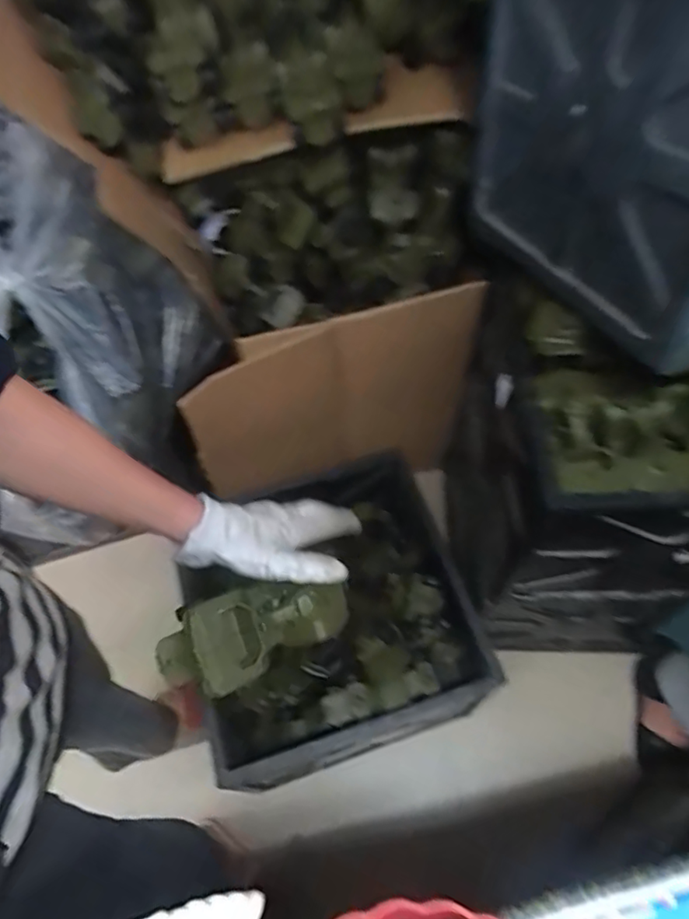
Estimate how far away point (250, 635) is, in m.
0.49
